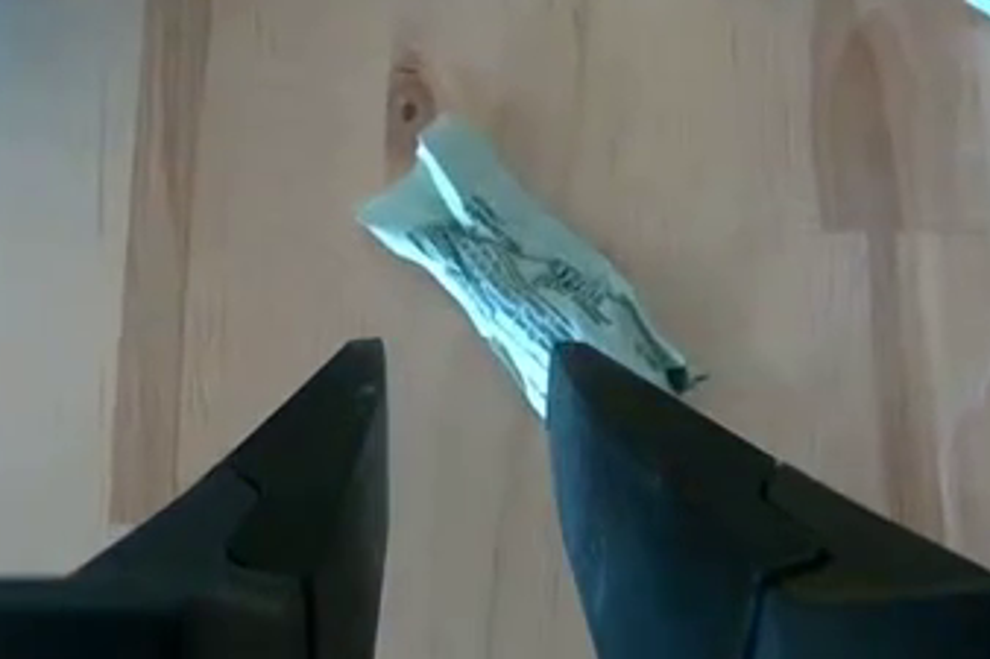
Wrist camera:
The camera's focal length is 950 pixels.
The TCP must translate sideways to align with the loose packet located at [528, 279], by 1.1 cm right.
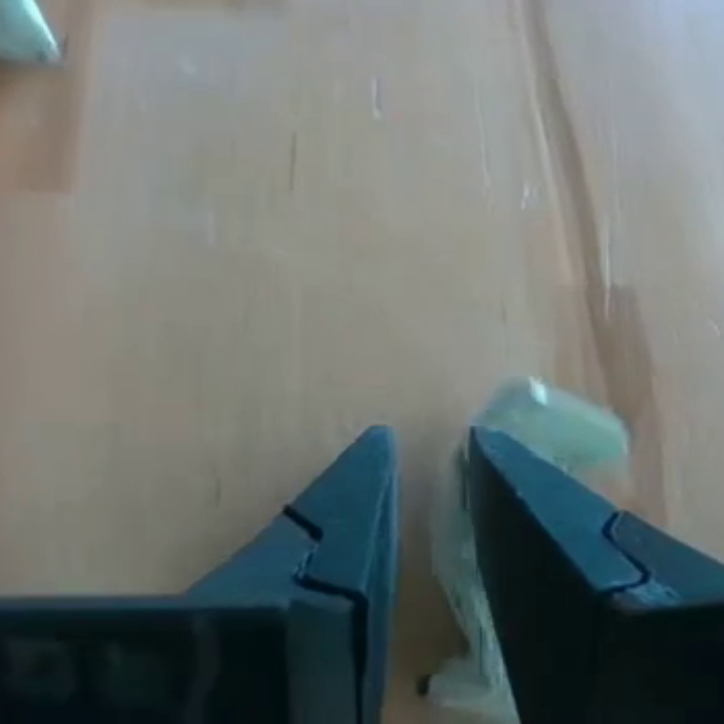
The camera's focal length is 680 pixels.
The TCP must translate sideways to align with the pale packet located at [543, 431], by 1.8 cm right.
